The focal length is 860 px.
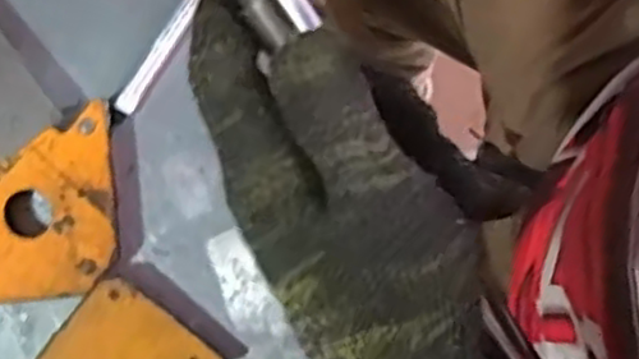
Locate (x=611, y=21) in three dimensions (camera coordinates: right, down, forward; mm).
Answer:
(175, -96, 534)

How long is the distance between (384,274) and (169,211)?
25.7cm

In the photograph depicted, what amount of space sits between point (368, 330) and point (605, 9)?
0.347 m

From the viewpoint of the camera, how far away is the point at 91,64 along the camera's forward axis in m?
0.492

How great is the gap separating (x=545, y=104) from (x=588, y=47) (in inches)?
1.65

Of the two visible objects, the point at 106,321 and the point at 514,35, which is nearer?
the point at 106,321

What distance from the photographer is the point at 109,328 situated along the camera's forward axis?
46.7cm

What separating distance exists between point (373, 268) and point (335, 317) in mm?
21

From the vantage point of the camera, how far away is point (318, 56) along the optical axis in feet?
0.901

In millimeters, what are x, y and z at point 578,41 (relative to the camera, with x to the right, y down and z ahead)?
(157, -85, 541)

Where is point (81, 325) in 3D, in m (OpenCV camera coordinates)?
(-0.132, 0.081, 0.467)

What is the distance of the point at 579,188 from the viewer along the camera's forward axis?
457 mm

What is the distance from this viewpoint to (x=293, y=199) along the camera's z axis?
0.892ft

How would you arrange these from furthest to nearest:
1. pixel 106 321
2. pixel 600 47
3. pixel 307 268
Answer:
pixel 600 47 → pixel 106 321 → pixel 307 268

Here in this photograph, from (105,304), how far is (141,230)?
4.9cm

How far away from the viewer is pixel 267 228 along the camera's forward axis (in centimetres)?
27.5

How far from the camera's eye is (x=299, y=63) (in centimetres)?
27.4

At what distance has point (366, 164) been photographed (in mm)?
266

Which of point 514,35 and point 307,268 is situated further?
point 514,35

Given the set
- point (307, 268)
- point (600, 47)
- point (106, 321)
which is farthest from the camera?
point (600, 47)

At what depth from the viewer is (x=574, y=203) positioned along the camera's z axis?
455 millimetres

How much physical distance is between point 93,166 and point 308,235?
0.804 feet

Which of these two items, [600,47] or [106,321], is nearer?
[106,321]
